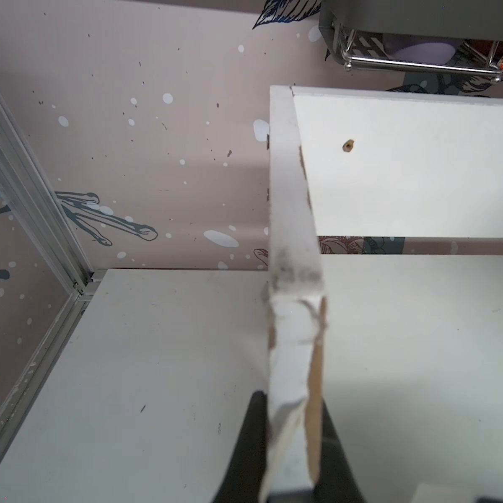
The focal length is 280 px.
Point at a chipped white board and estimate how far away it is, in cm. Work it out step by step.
Location: (454, 166)
Edge pixels: (490, 238), (496, 99)
Size in the image = sqrt((496 - 490)^2 + (238 - 99)^2) = 139 px
True size: about 8.3 cm
Depth = focal length * true size / size in the image = 280 * 8.3 / 139 = 16.7 cm
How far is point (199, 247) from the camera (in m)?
0.534
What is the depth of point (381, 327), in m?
0.173
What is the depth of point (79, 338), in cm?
42.3
